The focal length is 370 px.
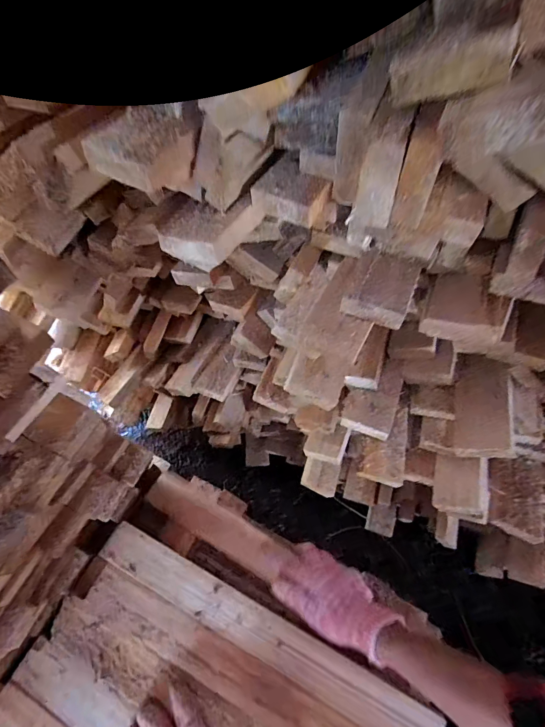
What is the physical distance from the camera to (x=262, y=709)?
0.443 metres

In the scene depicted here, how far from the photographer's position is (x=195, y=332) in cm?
64.6

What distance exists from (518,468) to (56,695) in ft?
2.056

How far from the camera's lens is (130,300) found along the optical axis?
1.985 feet

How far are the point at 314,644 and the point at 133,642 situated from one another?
23.0cm

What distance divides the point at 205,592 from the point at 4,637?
22.7cm

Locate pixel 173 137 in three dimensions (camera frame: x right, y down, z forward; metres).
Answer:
(-0.069, -0.158, 0.259)

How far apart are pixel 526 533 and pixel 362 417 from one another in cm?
22.9

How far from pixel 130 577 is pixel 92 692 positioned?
4.87 inches

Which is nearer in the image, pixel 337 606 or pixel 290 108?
pixel 290 108

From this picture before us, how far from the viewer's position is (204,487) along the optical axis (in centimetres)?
59.3

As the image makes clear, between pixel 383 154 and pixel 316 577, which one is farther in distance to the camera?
pixel 316 577

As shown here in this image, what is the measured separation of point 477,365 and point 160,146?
1.219 feet

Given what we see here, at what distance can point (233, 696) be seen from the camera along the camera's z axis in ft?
1.469

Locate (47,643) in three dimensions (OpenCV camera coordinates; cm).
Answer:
(-28.4, 35.3, 46.9)

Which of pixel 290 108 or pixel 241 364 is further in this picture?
pixel 241 364

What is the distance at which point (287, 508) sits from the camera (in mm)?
930

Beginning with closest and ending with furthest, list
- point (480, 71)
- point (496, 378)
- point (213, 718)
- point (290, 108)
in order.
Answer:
1. point (480, 71)
2. point (290, 108)
3. point (496, 378)
4. point (213, 718)

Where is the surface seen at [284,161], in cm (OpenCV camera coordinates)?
(1.0, -16.1, 29.7)

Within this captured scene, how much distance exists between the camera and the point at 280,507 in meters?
0.935

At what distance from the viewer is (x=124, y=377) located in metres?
0.655

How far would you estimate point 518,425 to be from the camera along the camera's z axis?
41.2cm

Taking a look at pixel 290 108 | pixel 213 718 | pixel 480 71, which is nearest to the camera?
pixel 480 71
